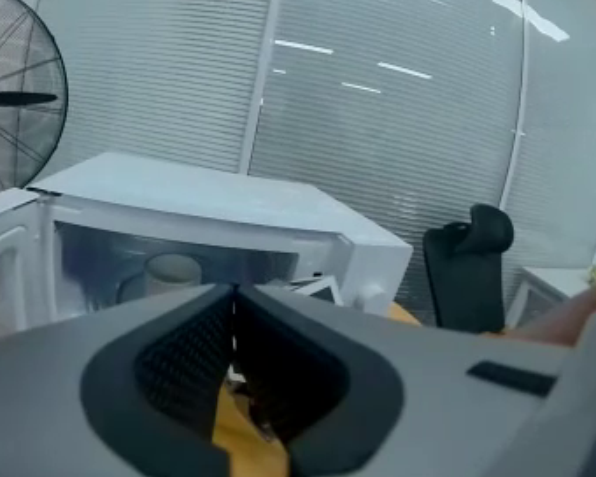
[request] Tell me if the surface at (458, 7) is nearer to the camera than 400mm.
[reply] no
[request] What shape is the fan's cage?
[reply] Round.
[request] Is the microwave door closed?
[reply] No, the microwave door is open.
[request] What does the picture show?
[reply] A gripper with dark fingertips is in front of an open white microwave with a cup inside, with a fan, an office chair and window blinds behind.
